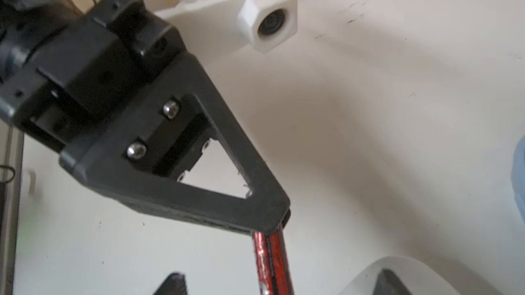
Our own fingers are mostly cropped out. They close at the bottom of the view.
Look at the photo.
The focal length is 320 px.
**Question:** How far forward until the jaws are level with the red-and-black battery at column 274, row 277? [cm] Just the number.
**Answer:** 2.4

